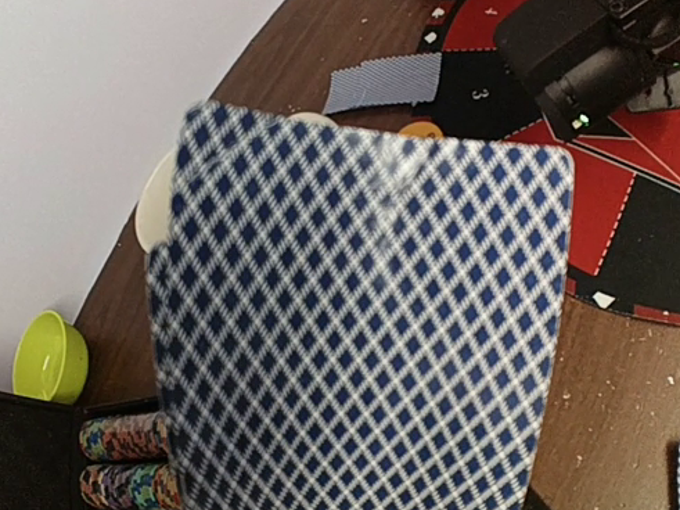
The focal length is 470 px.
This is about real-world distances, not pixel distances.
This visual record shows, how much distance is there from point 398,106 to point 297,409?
0.382 metres

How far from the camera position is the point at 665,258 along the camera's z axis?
0.843 feet

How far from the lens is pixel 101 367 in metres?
0.436

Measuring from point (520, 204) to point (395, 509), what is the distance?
0.049 m

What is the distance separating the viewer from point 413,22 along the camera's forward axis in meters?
0.448

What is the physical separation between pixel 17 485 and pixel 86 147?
1.146 feet

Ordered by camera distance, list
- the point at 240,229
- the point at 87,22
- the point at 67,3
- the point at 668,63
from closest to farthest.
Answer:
the point at 240,229, the point at 668,63, the point at 67,3, the point at 87,22

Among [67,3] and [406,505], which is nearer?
[406,505]

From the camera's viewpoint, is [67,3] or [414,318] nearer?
[414,318]

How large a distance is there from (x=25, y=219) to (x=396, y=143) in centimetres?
50.1

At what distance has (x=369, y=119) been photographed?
0.414m

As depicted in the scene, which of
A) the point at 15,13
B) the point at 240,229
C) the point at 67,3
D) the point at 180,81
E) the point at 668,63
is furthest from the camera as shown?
the point at 180,81

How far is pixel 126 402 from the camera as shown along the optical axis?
357mm

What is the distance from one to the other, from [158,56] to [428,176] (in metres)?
0.524

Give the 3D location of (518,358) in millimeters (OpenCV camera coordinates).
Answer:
(26, 15, 63)

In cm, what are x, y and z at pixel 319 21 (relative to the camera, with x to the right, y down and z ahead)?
(-2.8, -28.3, 51.7)

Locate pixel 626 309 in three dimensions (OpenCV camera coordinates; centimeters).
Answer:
(18.2, 3.6, 25.7)

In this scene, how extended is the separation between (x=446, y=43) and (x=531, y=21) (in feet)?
0.849

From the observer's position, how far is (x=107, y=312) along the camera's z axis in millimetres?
466

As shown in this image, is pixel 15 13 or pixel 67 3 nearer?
pixel 15 13

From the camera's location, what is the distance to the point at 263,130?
58 mm

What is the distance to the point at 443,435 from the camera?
6.3cm

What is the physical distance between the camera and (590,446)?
9.33 inches
